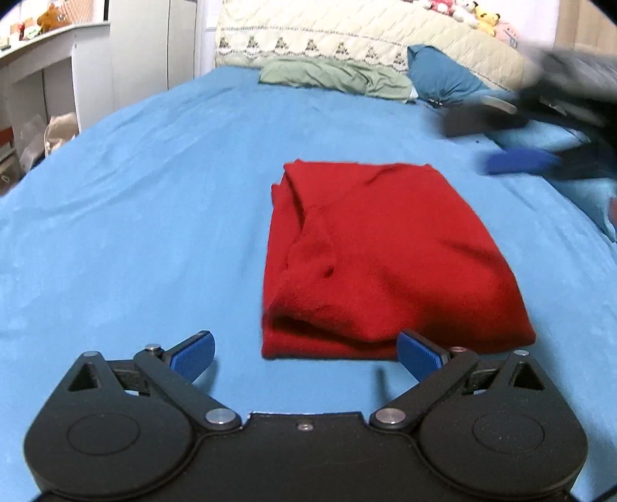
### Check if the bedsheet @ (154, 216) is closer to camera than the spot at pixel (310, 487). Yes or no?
no

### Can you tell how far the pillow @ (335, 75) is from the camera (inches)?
36.0 in

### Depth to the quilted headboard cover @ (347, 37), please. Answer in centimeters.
106.8 cm

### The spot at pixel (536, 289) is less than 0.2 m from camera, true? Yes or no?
no

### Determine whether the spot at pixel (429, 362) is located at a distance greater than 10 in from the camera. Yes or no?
no

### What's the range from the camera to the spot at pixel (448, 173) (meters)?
0.426 m

